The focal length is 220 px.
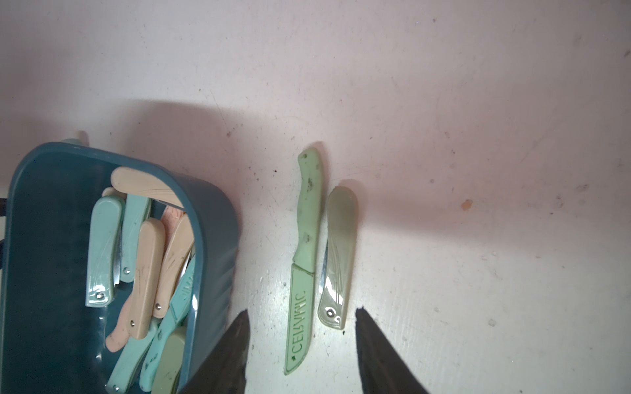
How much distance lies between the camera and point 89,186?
208 millimetres

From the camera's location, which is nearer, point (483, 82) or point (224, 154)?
point (483, 82)

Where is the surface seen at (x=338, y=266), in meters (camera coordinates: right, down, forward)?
(0.022, 0.048, 0.163)

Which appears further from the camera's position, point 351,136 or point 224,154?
point 224,154

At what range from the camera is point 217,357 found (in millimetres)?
69

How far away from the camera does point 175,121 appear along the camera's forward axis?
0.665 feet

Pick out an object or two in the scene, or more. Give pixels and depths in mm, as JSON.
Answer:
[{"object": "green sheathed knife", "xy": [309, 211], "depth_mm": 167}, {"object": "green folded knife", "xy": [338, 252], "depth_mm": 164}]

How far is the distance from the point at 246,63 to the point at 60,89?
213mm

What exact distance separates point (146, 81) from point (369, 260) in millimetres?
251

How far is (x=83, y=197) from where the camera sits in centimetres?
20.6

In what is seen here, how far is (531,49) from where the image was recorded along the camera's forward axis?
14.4 centimetres

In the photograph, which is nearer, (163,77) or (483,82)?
(483,82)

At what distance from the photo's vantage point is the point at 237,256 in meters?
0.19

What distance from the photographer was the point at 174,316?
18.9 centimetres

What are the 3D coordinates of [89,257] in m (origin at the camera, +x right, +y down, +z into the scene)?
(-0.210, 0.055, 0.212)

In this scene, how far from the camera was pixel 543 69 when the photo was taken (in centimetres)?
14.3

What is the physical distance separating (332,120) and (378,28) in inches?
2.79

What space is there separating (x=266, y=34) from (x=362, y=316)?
202 millimetres
